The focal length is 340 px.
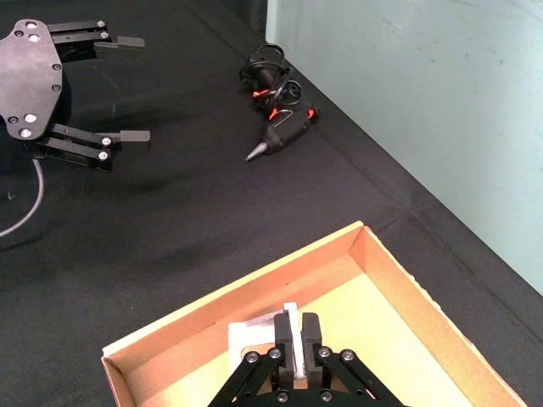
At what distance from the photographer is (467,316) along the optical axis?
27.6 cm

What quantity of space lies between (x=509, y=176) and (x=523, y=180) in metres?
0.021

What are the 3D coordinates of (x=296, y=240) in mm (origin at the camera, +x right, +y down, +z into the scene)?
(23, 32, 300)

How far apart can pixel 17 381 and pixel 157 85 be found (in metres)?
0.328

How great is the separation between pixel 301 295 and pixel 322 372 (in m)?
0.134

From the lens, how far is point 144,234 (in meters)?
0.280

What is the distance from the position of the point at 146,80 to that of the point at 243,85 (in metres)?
0.120

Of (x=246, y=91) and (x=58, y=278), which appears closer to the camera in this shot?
(x=58, y=278)

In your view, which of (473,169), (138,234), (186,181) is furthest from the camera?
(473,169)

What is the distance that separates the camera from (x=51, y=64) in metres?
0.210

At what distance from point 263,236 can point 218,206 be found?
0.051 meters

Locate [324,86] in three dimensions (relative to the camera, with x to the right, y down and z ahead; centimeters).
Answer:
(14.1, -31.1, 87.5)

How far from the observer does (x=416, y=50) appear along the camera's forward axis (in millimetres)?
616

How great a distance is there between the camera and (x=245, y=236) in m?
0.294

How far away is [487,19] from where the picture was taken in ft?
1.637

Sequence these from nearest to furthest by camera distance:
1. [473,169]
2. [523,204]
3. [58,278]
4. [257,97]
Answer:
[58,278] < [257,97] < [523,204] < [473,169]

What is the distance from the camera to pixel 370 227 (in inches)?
12.60

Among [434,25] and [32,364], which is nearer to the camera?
[32,364]

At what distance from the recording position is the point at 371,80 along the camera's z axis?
0.732 meters

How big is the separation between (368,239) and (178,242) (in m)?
0.156

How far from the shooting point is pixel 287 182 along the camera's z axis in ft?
1.117

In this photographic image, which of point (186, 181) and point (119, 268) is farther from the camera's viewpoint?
point (186, 181)

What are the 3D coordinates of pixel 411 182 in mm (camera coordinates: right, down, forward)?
(153, -24, 365)
